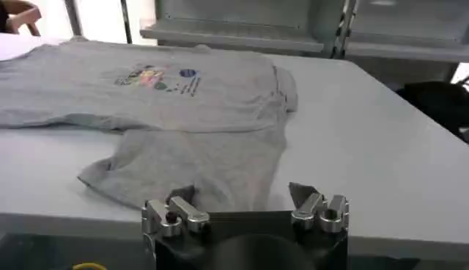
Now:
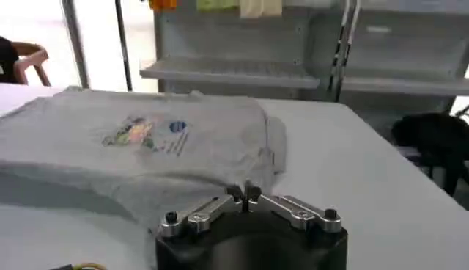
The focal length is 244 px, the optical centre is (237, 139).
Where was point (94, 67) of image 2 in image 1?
[90, 29]
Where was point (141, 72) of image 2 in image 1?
[142, 31]
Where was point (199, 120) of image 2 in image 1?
[209, 69]
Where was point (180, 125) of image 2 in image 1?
[191, 71]
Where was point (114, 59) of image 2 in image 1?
[112, 19]
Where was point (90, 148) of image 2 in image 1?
[104, 87]
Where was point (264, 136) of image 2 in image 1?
[274, 83]
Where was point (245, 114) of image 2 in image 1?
[253, 65]
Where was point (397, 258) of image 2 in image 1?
[404, 175]
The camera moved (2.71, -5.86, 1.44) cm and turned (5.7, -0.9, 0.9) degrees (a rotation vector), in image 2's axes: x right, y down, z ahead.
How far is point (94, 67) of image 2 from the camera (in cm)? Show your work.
In image 1: (90, 29)
Lens distortion: small
Without the rotation = (90, 29) rotated by (-5.7, 0.9, -0.9) degrees = (99, 60)
Disparity in y = 60 - 67 = -7 px, too small to triangulate
Depth by eye: about 180.7 cm
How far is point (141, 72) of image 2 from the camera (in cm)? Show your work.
In image 1: (142, 31)
Lens distortion: small
Without the rotation = (142, 31) rotated by (-5.7, 0.9, -0.9) degrees = (148, 61)
Disparity in y = 61 - 72 = -11 px
Pixels from centre = 61 - 139 = -78 px
Depth = (focal length * move down - pixels from centre * move ahead) / disparity = (244 * (-5.86) - (-78) * 1.44) / (-11) = (-1429.84 - (-112.32)) / (-11) = -1317.52 / (-11) = 119.8 cm
